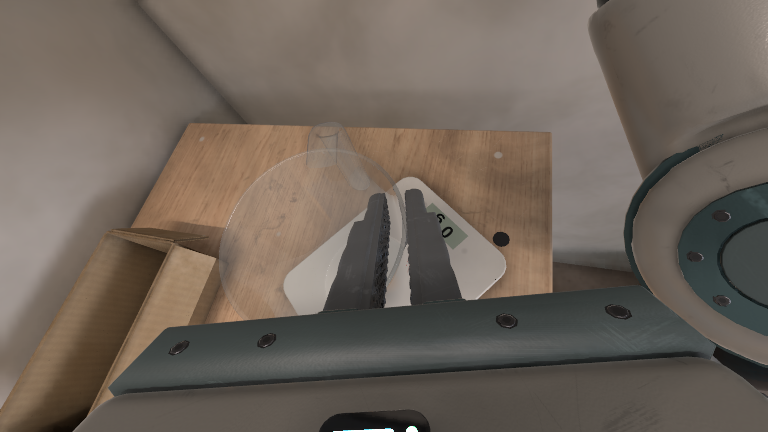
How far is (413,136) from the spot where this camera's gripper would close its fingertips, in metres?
0.253

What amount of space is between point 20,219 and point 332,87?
18.16 inches

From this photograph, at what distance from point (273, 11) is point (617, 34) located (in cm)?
44.9

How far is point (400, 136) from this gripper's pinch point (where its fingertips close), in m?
0.256

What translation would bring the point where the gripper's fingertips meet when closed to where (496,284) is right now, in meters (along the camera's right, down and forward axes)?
(0.115, 0.082, 0.118)

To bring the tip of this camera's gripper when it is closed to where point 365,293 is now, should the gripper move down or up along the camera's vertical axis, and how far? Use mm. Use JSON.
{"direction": "down", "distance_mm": 34}

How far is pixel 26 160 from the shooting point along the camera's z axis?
36.3cm

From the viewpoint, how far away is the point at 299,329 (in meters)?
0.076

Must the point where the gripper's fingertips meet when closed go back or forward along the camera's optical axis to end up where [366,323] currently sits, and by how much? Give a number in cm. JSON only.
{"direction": "back", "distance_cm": 13.4}

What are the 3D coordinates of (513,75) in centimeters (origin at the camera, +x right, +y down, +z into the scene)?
(19.3, -20.9, 43.8)

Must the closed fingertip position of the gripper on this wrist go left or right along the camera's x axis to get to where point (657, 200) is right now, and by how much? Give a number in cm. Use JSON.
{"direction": "right", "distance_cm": 10.7}

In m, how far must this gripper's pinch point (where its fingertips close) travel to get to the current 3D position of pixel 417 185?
0.176

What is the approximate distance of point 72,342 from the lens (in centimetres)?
33.6

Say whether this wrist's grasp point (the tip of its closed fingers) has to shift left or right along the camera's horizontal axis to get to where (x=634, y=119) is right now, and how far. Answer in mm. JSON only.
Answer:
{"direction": "right", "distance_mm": 106}

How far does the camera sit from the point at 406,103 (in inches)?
21.09

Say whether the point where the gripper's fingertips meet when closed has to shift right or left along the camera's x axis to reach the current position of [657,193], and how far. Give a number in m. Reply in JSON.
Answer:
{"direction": "right", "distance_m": 0.107}

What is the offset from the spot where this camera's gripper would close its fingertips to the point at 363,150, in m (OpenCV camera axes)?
(-0.040, -0.092, 0.234)

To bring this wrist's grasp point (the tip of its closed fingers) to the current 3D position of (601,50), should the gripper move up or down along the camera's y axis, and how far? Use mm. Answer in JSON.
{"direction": "up", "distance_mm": 74}

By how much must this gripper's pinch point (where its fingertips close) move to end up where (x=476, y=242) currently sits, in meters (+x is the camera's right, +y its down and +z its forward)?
(0.095, 0.036, 0.124)

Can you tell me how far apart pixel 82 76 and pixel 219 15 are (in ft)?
0.670
